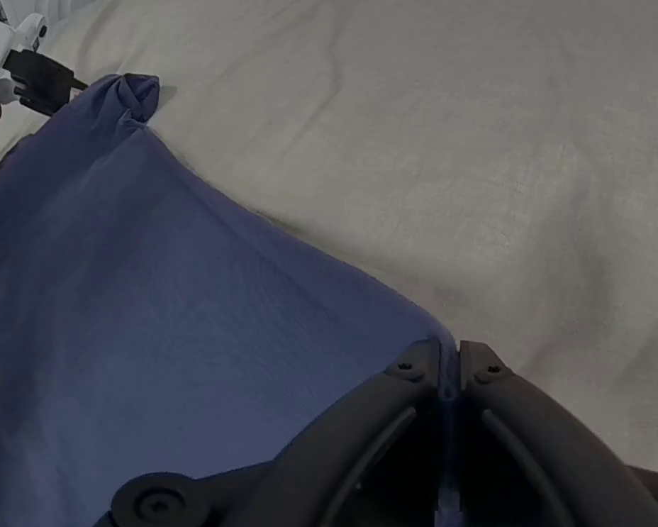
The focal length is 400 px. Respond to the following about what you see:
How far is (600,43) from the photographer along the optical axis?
0.988 feet

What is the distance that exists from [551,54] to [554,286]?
263 mm

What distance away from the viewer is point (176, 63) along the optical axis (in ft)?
1.426

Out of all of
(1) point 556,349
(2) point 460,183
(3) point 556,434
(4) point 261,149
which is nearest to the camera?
(3) point 556,434

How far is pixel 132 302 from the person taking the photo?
0.236m

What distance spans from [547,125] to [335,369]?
22.4cm

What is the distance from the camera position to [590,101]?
10.00 inches

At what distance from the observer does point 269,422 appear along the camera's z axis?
179 mm

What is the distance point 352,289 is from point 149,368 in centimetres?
12.2

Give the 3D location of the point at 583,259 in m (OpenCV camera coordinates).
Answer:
(0.135, 0.003, 0.187)

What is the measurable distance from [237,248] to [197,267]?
0.092 feet

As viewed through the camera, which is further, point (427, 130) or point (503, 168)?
point (427, 130)

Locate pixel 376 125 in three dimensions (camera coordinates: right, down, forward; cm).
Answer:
(3.3, -10.2, 28.9)

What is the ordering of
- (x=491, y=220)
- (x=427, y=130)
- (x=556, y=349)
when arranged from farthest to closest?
(x=427, y=130), (x=491, y=220), (x=556, y=349)

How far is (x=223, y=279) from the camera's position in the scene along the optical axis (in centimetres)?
22.6

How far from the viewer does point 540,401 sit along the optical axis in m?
0.073

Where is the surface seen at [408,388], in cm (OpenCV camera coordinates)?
(1.6, 2.8, 8.5)

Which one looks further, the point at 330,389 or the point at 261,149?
the point at 261,149

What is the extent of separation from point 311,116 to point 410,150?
9.4 centimetres

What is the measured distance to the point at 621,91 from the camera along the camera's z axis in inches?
9.95

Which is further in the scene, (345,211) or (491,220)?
(345,211)

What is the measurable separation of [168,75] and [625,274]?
1.573ft

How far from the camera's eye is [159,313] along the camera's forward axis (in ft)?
0.746
